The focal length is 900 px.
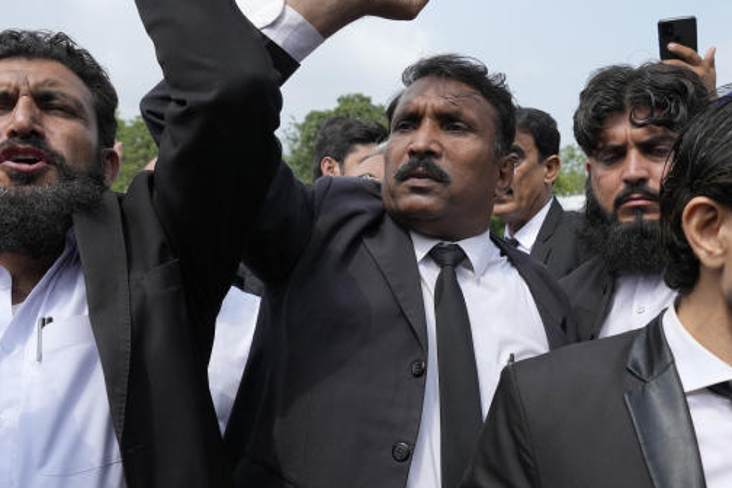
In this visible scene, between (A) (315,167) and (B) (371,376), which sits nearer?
(B) (371,376)

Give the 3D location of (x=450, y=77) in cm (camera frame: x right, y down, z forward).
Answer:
(33, -65, 360)

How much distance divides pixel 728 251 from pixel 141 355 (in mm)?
1450

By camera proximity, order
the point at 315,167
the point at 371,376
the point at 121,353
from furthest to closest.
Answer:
the point at 315,167
the point at 371,376
the point at 121,353

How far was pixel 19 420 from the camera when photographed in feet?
7.20

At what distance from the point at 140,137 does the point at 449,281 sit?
179 feet

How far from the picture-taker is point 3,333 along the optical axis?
7.80 ft

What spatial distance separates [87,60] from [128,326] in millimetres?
1223

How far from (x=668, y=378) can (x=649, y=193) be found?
1.73 meters

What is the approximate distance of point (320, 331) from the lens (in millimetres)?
2857

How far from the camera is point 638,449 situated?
1915 millimetres

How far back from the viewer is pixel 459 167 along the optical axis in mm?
3351

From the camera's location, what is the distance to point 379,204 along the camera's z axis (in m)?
3.35

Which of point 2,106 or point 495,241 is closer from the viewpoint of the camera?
point 2,106

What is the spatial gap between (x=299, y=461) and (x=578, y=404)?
39.4 inches

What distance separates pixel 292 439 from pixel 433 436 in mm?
430

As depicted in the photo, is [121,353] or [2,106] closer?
[121,353]

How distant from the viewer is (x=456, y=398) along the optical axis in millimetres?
2753

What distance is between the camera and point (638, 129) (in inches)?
144

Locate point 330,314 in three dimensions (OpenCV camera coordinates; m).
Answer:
(-0.12, 0.23, 2.88)

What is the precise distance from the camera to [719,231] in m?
2.20

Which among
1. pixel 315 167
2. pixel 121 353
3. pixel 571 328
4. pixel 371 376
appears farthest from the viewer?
pixel 315 167

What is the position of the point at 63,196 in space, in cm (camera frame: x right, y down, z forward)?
(-88, -14, 258)
